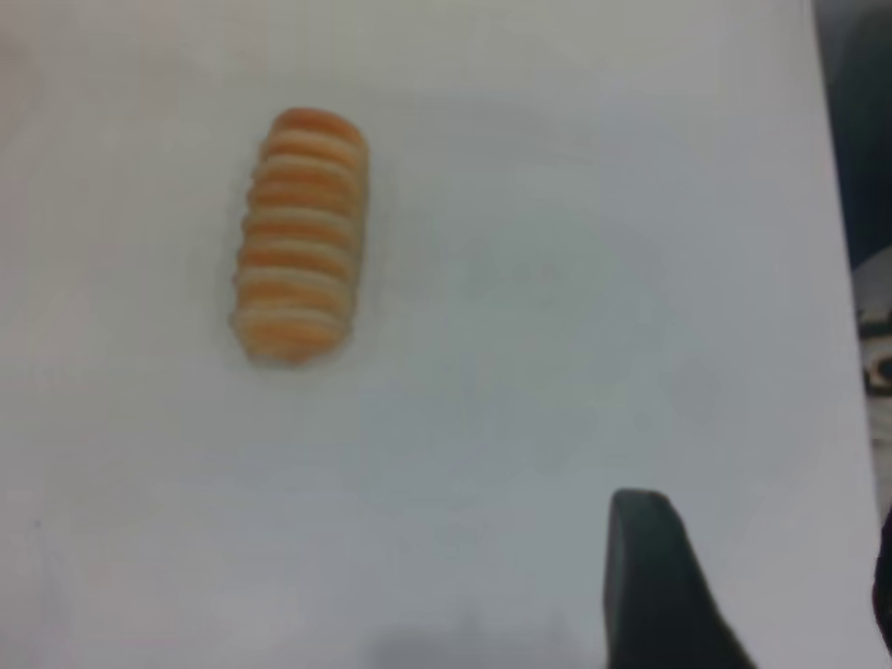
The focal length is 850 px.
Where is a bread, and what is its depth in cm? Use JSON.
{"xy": [304, 222], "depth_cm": 43.9}
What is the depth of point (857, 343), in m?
0.51
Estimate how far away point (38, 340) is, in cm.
44.0
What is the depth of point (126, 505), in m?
0.42
